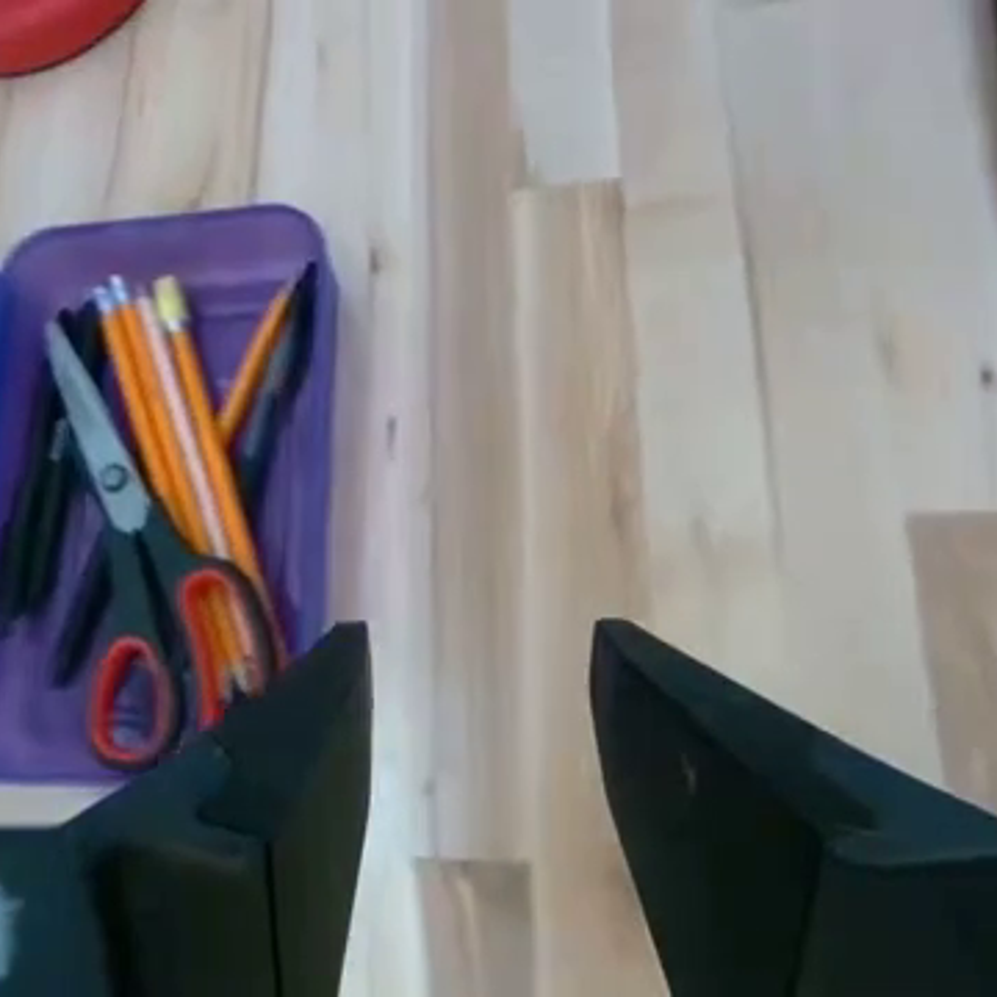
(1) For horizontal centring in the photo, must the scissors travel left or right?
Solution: right
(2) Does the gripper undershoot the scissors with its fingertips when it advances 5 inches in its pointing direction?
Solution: Yes
